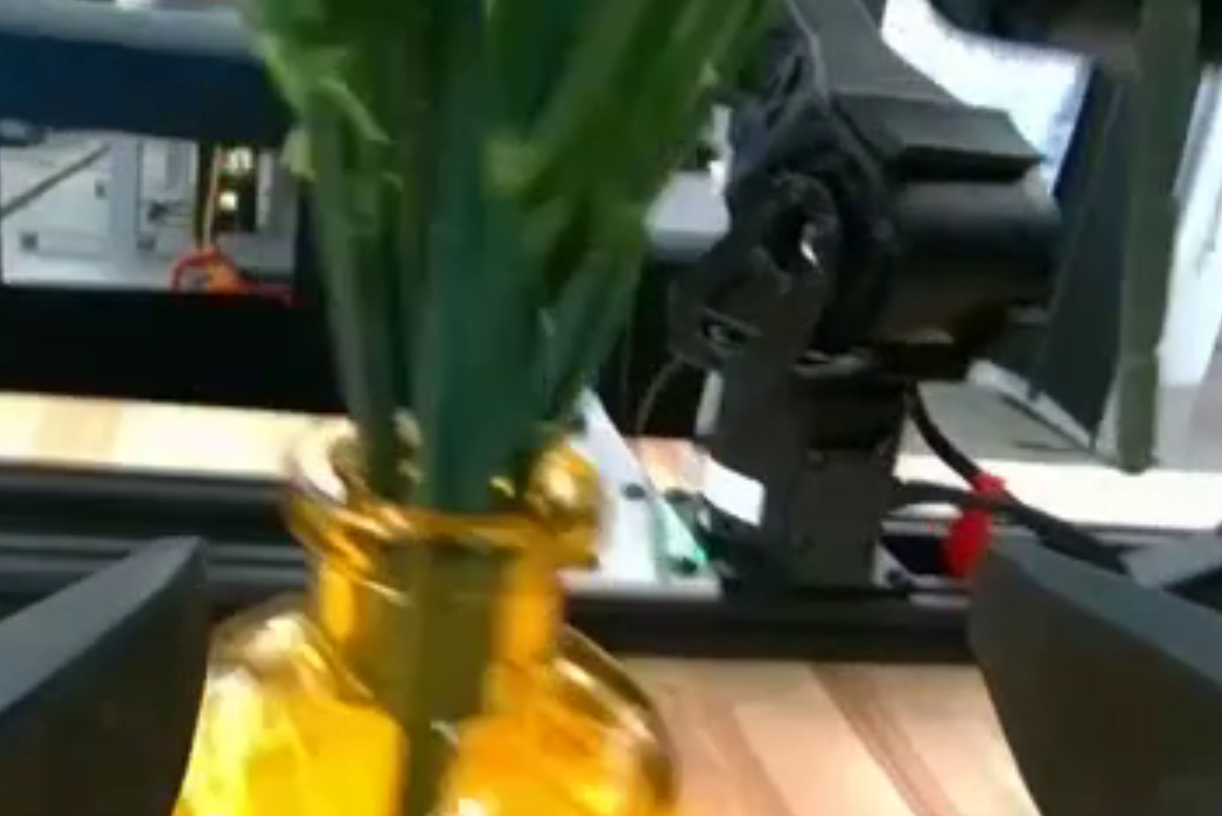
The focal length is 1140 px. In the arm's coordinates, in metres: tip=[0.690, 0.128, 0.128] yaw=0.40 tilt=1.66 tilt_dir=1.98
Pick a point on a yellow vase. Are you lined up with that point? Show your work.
Yellow vase: at (421, 779)
Where the gripper would land if it went straight down: (579, 755)
Gap right in the picture ≈ -0.015 m
Gap up in the picture ≈ -0.003 m
Picture right, in the arm's axes = (cos(yaw), sin(yaw)) = (cos(0.40), sin(0.40)) = (0.921, 0.389)
Picture up, in the arm's axes = (-sin(yaw), cos(yaw)) = (-0.389, 0.921)
Move = gap right × picture right + gap up × picture up = -0.015 × (0.921, 0.389) + (-0.003) × (-0.389, 0.921) = (-0.013, -0.009) m
Goal = tip + move = (0.690, 0.128) + (-0.013, -0.009) = (0.677, 0.119) m
Distance to move = √((-0.013)² + (-0.009)²) = 0.016 m
Lined up (within 0.02 m)? 0.016 < 0.02, so yes
